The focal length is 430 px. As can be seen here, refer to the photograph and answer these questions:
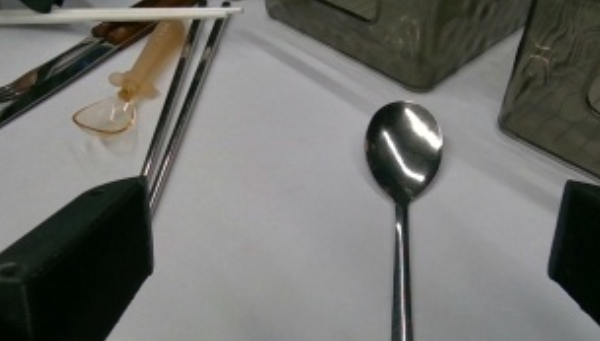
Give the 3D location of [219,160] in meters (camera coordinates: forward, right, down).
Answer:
(0.217, -0.041, -0.005)

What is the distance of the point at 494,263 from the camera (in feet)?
0.542

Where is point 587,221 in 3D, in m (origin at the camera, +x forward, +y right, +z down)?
(0.084, 0.058, 0.010)

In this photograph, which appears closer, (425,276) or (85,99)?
(425,276)

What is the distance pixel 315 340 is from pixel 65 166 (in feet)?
0.525

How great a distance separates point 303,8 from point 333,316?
20.2 cm

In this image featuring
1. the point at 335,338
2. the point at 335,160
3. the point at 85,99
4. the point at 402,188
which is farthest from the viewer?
the point at 85,99

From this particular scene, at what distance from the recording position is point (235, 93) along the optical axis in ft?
0.839

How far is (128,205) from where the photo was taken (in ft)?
0.261

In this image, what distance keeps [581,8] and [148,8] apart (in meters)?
0.268

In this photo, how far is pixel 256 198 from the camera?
0.650 ft

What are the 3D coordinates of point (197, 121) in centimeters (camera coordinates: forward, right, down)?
(24.0, -5.7, -2.8)

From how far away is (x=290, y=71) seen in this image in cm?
26.6

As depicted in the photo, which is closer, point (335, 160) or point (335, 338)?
point (335, 338)

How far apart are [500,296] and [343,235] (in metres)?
0.063

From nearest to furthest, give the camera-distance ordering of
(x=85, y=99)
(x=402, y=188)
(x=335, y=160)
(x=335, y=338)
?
1. (x=335, y=338)
2. (x=402, y=188)
3. (x=335, y=160)
4. (x=85, y=99)

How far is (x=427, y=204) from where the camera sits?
18.7 centimetres

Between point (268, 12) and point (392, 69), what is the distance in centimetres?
12.0

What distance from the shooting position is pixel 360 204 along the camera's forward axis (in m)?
0.190

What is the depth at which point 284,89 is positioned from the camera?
25.4 cm

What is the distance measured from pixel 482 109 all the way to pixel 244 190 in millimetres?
133

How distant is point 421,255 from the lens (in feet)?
0.559
